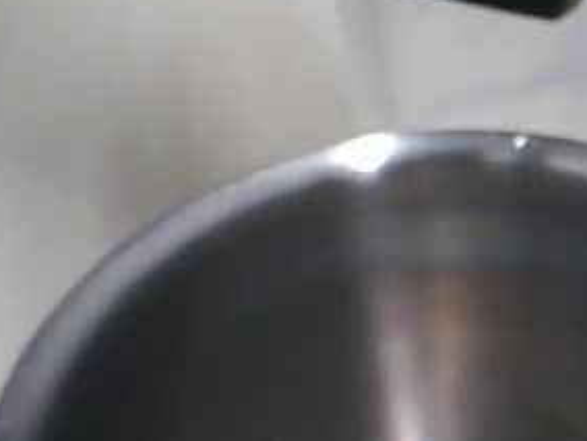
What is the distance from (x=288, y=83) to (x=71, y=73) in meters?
0.061

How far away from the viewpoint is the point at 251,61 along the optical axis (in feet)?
0.952

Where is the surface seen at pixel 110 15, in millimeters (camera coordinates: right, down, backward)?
(-54, -61, -319)

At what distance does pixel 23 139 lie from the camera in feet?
0.891

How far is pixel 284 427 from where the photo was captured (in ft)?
0.396

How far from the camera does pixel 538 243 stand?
0.367ft

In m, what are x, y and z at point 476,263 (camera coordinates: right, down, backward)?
(0.021, 0.005, -0.116)

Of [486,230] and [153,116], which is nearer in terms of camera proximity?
[486,230]

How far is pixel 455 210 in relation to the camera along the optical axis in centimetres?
11.3

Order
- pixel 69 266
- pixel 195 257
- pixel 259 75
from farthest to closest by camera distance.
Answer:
1. pixel 259 75
2. pixel 69 266
3. pixel 195 257

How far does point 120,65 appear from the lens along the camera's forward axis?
0.296 meters

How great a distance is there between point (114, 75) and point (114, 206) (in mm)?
59

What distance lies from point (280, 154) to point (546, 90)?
0.071 m

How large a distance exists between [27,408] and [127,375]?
1.2 centimetres

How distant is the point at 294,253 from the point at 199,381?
0.056 feet

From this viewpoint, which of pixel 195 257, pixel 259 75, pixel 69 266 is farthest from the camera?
pixel 259 75

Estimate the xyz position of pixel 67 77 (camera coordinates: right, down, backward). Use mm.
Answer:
(-61, -39, -293)

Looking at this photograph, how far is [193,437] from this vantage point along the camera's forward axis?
0.111 meters

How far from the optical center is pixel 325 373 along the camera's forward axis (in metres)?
0.121

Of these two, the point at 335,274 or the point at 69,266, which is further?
the point at 69,266

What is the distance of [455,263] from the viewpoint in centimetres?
11.6

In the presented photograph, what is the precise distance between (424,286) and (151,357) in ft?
0.108

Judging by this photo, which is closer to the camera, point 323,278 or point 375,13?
point 323,278
